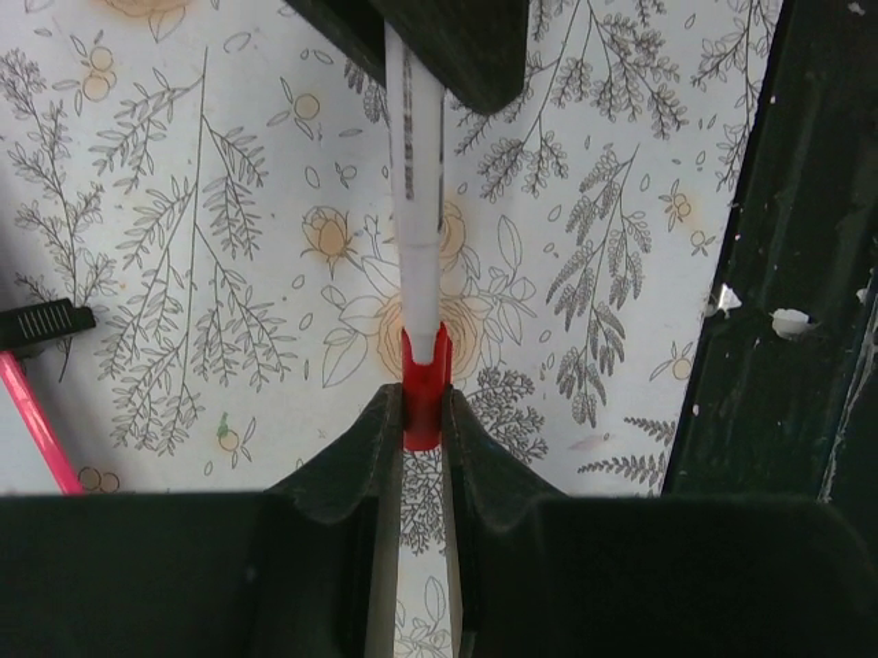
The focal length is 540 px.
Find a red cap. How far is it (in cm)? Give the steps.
Position in the image: (425, 383)
Edge pixels: (402, 387), (446, 387)
Apparent size = 446 - 402 = 44 px
Actual size ≈ 1.1 cm
Distance = focal length * actual size / apparent size = 540 * 1.1 / 44 = 13.5 cm
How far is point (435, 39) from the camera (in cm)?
8.0
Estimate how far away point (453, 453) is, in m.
0.098
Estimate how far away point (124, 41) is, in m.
0.193
